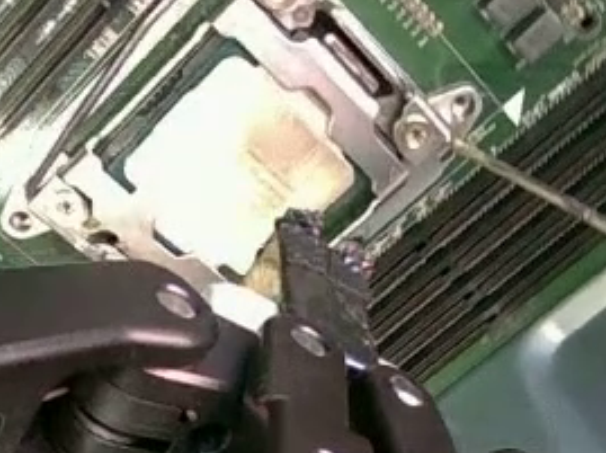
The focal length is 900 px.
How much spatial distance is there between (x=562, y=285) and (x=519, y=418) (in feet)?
0.125

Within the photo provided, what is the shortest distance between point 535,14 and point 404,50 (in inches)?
1.14

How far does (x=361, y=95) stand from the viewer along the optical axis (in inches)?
8.19

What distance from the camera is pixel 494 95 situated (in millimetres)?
219

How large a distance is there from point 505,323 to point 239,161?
0.290ft

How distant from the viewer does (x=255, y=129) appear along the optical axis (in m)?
0.206

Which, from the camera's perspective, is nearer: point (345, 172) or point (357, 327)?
point (357, 327)

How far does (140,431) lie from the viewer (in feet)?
0.348

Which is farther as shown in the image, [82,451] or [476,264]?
[476,264]

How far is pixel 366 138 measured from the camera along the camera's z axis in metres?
0.212

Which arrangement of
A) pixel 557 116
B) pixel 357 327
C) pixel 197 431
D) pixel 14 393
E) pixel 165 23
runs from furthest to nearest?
1. pixel 557 116
2. pixel 165 23
3. pixel 357 327
4. pixel 197 431
5. pixel 14 393

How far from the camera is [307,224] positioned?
165 millimetres

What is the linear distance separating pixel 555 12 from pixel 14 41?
11.9 centimetres

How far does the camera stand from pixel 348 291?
0.149 metres

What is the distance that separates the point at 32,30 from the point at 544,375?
0.498 feet

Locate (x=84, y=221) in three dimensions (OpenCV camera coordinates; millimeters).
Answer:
(-52, -1, 213)

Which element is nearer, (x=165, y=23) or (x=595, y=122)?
(x=165, y=23)

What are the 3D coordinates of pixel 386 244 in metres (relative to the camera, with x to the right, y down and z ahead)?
(0.021, 0.005, 0.230)

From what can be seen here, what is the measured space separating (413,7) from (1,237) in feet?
0.364

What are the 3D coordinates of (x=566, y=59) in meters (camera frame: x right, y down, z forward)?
(0.060, -0.038, 0.218)

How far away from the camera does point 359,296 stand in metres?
0.150

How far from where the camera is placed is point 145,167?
0.206 metres

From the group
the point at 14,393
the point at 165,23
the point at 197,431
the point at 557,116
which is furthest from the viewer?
the point at 557,116
